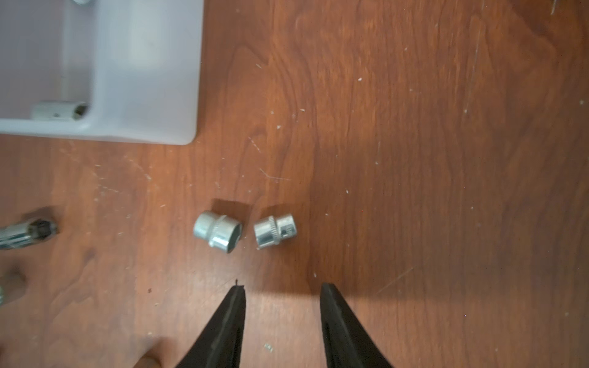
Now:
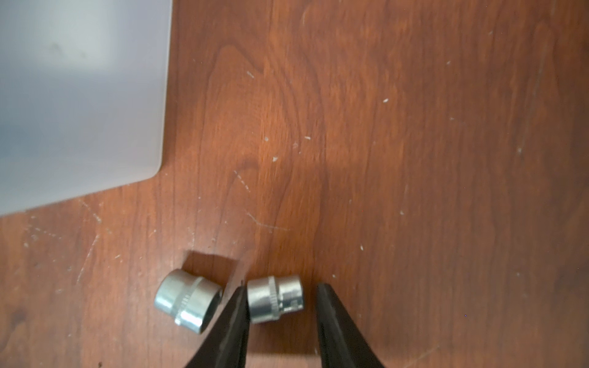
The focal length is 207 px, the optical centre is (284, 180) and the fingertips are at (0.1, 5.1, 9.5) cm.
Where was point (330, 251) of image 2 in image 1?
[323, 195]
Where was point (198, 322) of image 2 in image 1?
[225, 243]
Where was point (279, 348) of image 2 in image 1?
[286, 276]
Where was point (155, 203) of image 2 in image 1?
[191, 164]
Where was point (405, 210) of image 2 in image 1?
[379, 161]
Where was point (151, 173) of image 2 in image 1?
[188, 140]
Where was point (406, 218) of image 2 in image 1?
[380, 167]
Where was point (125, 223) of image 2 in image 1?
[169, 180]
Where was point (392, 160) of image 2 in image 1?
[367, 123]
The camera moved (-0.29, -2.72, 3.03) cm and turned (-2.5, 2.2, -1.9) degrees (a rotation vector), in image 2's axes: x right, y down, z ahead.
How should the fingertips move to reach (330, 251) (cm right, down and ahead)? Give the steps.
Match in image 1: (323, 195)
Lens distortion: small
With the camera's turn undone = (323, 195) rotated by (2.5, -2.2, 1.9) degrees = (314, 187)
Shift in y = 187 − 251 = -64 px
Pixels from centre = 187 − 180 = 7 px
Depth = (focal length × move down − pixels from centre × move ahead) ÷ shift = (207 × (-2.72) − 7 × 3.03) ÷ (-64) = (-563.04 − 21.21) ÷ (-64) = -584.25 ÷ (-64) = 9.1 cm
Right of the camera ≈ 2.0 cm
Down from the camera ≈ 2.9 cm
From the fingertips = (right, down, depth) − fingertips = (2.0, 2.9, 9.1) − (0.1, 5.1, 9.5) = (1.9, -2.2, -0.4) cm
Between the fingers? no
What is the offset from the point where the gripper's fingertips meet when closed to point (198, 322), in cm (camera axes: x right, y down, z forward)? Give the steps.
Match in image 1: (225, 243)
Lens distortion: small
With the camera's turn undone = (225, 243) rotated by (2.5, -2.2, 1.9) degrees = (215, 232)
Shift in y = 232 − 322 = -90 px
Pixels from centre = 232 − 180 = 52 px
Depth = (focal length × move down − pixels from centre × move ahead) ÷ shift = (207 × (-2.72) − 52 × 3.03) ÷ (-90) = (-563.04 − 157.56) ÷ (-90) = -720.6 ÷ (-90) = 8.0 cm
Right of the camera ≈ -3.4 cm
Down from the camera ≈ 5.1 cm
From the fingertips = (right, down, depth) − fingertips = (-3.4, 5.1, 8.0) − (0.1, 5.1, 9.5) = (-3.5, 0.0, -1.5) cm
Between the fingers? maybe
